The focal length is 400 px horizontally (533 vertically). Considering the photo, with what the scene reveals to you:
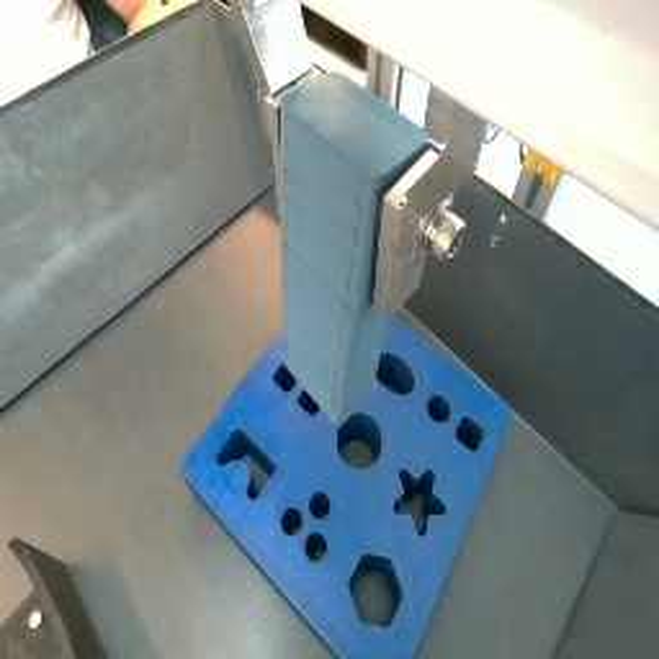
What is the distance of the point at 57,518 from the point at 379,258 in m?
0.42

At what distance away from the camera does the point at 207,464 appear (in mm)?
365

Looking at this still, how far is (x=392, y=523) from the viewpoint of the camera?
1.118 ft

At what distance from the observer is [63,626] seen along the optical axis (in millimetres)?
304

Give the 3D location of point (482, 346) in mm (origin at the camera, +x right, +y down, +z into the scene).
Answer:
(177, 14, 443)

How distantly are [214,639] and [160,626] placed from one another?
0.05 meters

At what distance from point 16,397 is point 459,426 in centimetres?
48.8

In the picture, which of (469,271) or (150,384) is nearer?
(469,271)

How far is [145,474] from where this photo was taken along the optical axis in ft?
1.36

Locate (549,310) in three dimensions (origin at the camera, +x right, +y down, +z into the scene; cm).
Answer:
(21.5, -1.4, 37.7)

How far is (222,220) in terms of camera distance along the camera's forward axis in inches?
22.32

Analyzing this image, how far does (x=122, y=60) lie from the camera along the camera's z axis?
0.50m

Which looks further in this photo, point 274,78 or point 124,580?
point 124,580

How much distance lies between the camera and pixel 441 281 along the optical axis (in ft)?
1.49

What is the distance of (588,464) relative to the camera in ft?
1.31

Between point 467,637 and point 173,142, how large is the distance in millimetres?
539

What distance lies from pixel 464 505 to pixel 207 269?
37.9cm

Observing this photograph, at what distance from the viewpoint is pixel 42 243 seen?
1.522 ft

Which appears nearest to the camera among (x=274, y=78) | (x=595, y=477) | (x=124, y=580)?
(x=274, y=78)

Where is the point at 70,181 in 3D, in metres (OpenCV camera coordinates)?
(-0.302, -0.133, 0.477)

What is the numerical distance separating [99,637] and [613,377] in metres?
0.49

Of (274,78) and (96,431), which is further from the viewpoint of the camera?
(96,431)

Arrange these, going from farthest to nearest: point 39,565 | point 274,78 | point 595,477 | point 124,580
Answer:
point 595,477
point 124,580
point 39,565
point 274,78
